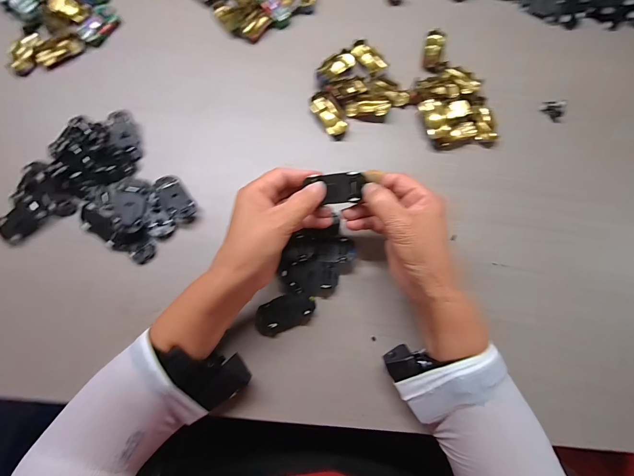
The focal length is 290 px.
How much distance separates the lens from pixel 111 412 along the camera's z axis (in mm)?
243

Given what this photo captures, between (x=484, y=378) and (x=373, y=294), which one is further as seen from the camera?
(x=373, y=294)

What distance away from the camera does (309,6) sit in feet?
1.477

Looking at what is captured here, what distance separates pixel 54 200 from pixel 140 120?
14.3cm

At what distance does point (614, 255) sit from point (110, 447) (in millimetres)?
729

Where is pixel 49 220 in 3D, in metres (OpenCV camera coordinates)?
(-0.330, -0.022, 0.358)

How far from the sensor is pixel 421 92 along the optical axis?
39.8 centimetres

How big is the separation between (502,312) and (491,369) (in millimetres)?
516

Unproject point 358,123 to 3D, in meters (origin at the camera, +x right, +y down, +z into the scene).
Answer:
(0.056, -0.157, 0.399)

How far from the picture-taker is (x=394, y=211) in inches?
10.14

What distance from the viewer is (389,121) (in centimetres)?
40.0

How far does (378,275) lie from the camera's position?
34.6cm

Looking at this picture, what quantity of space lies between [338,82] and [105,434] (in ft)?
1.533

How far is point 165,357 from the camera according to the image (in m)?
0.251

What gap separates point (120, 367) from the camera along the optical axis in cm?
25.2

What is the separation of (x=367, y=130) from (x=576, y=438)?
29.88 inches

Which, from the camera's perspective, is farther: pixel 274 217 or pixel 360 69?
pixel 360 69

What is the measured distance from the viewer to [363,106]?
40.5 centimetres

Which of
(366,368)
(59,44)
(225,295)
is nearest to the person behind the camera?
(225,295)

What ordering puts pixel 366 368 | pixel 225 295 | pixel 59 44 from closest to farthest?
1. pixel 225 295
2. pixel 366 368
3. pixel 59 44

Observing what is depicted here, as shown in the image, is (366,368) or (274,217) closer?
(274,217)

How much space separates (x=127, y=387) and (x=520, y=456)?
34.5 cm

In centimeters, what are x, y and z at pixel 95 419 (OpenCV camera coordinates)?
(-18.7, 15.3, 24.6)
